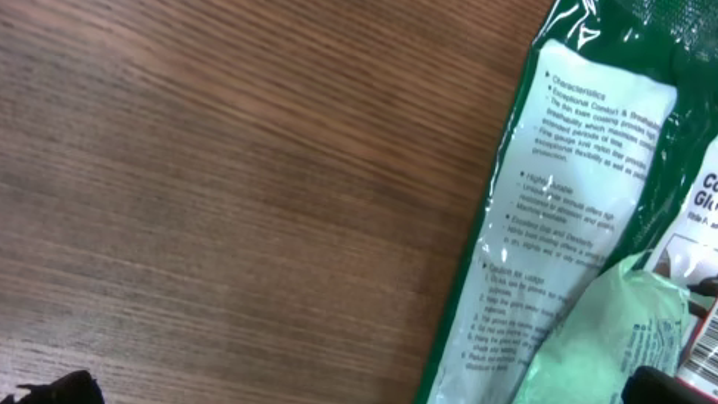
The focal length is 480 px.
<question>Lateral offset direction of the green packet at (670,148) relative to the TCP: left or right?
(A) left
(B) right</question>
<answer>(B)</answer>
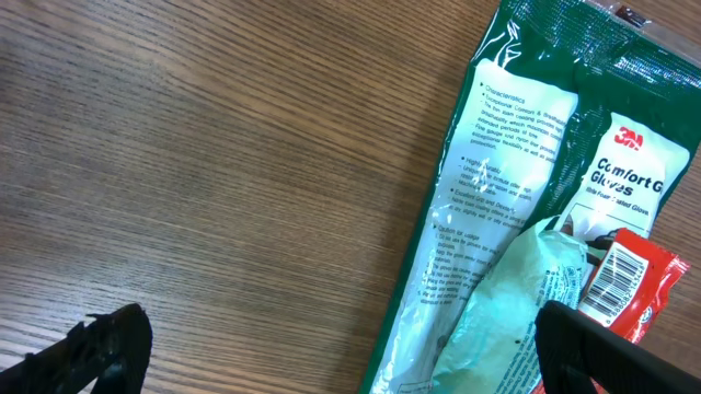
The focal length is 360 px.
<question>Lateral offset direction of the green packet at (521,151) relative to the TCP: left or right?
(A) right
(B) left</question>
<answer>(A)</answer>
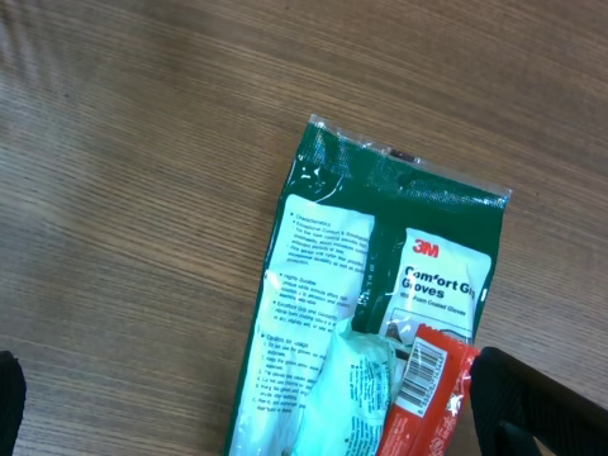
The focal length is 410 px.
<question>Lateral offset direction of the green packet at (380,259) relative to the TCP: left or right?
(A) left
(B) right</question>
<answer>(B)</answer>
